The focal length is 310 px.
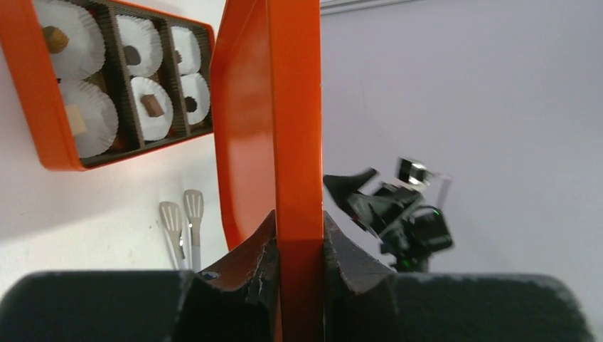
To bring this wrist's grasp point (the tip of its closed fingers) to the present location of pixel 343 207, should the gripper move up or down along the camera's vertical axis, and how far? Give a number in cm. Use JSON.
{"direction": "down", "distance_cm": 4.2}

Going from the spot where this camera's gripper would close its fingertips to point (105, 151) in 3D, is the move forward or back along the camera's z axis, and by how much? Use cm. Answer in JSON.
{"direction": "forward", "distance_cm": 26.8}

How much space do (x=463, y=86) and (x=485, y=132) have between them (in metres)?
0.14

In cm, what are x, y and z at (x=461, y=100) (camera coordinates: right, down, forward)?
(42.2, -20.0, 82.8)

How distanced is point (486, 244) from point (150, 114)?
0.90 metres

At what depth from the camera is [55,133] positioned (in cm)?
33.6

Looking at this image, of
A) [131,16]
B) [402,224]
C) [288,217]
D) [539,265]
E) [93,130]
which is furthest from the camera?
[539,265]

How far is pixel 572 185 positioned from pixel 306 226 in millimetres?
967

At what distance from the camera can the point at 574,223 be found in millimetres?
793

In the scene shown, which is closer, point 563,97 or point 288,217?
point 288,217

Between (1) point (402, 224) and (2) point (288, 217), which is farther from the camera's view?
(1) point (402, 224)

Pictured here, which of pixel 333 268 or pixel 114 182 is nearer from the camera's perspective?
pixel 333 268

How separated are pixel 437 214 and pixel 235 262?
0.52 metres

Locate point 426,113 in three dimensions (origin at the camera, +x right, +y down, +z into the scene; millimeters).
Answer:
(338, -170, 860)

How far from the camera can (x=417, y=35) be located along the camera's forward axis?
0.84 m

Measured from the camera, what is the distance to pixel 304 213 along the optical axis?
9.8 centimetres

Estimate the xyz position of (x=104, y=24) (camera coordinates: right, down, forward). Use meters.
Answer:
(-0.258, -0.193, 0.392)

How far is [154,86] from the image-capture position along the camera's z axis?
1.614ft

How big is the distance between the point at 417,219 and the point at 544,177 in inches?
19.75

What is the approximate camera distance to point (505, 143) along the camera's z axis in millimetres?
812

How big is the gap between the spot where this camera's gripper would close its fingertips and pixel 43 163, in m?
0.37

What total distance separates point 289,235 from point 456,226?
909mm

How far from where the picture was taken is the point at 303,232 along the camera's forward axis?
0.10 m

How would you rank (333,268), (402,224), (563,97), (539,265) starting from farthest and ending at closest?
(539,265), (563,97), (402,224), (333,268)

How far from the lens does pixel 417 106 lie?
864 millimetres

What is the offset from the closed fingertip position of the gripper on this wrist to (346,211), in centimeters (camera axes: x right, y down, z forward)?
(7.6, 4.8, 41.2)

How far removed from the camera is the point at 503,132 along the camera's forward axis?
81.0 cm
